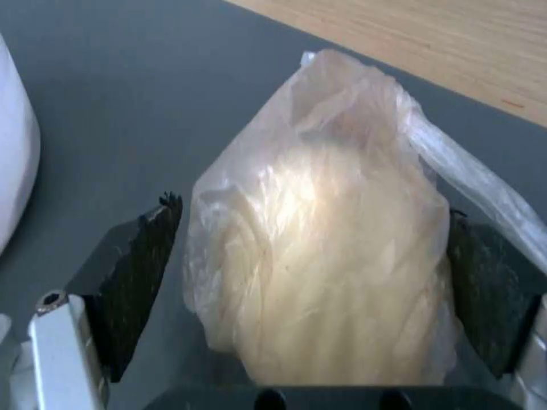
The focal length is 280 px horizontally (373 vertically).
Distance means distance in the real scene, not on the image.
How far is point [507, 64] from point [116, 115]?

10.3 inches

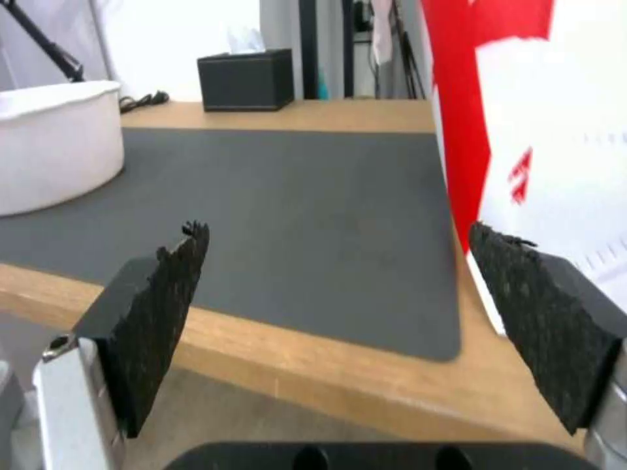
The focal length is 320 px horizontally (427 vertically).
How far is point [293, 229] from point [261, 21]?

27.1 inches

